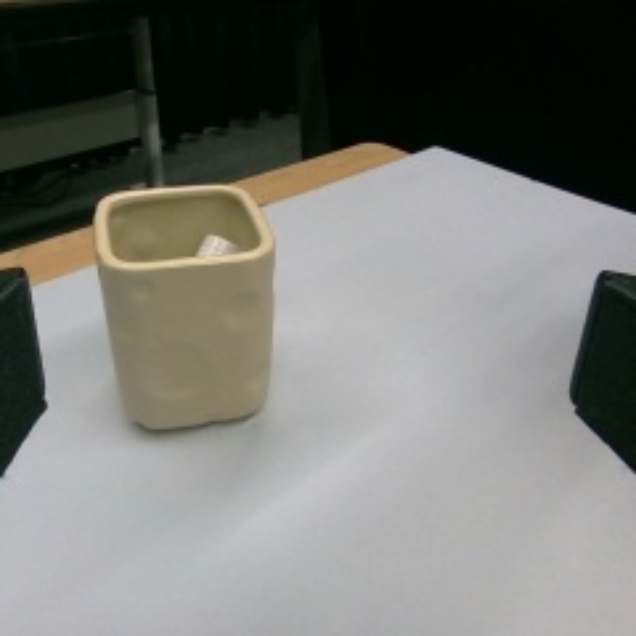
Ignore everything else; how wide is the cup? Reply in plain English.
8.2 cm, roughly.
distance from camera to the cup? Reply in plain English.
It's roughly 27.1 cm from the lens.
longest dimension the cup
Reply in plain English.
It measures roughly 12.6 cm.
